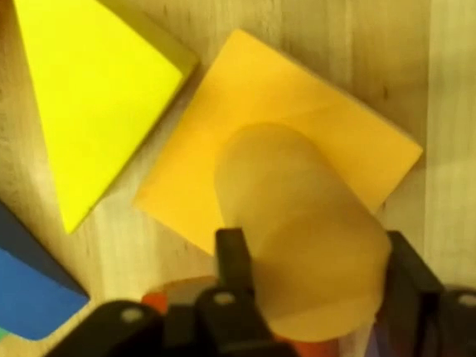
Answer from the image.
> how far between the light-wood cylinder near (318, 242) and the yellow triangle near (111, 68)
9.3cm
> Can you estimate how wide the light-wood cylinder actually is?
3.1cm
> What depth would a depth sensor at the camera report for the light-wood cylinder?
14.5cm
